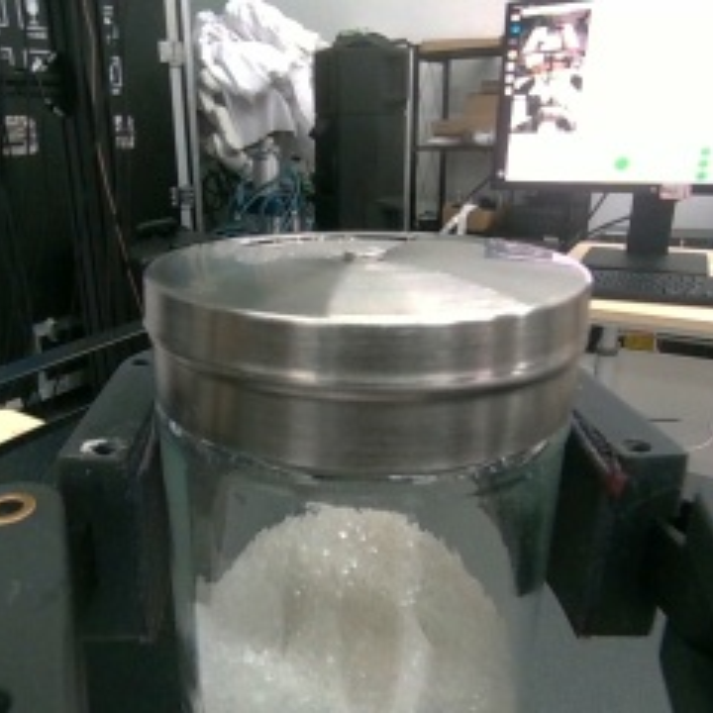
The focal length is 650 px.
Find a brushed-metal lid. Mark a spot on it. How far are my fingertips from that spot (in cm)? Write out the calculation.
Where the fingertips would meet: at (335, 405), depth ≈ 11.2 cm
Brushed-metal lid: at (366, 355), depth ≈ 6.0 cm
Ahead = object depth − fingertip depth = 6.0 − 11.2 = -5.2 cm
Right of the fingertips ≈ -0.1 cm
Down from the fingertips ≈ -0.8 cm
Total distance = √(ahead² + right² + down²) = √((-5.2)² + (-0.1)² + (-0.8)²) = 5.3 cm
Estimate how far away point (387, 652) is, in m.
0.069
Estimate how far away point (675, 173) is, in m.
1.150
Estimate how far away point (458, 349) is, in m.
0.061
